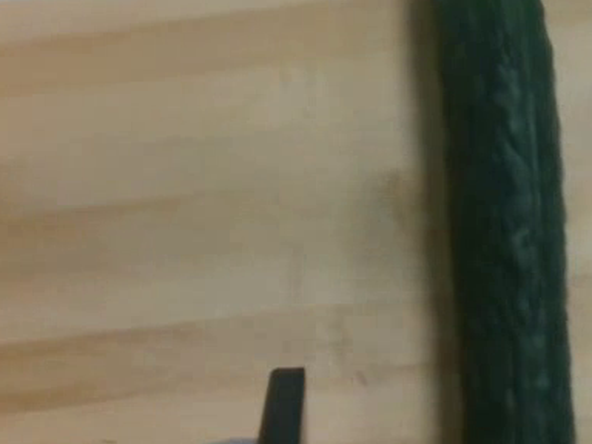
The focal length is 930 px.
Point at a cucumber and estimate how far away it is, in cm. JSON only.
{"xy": [495, 48], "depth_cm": 30.8}
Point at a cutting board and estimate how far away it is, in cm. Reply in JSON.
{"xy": [173, 179], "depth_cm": 34.2}
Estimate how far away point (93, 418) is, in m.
0.32
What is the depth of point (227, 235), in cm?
33.5
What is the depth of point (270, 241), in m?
0.33
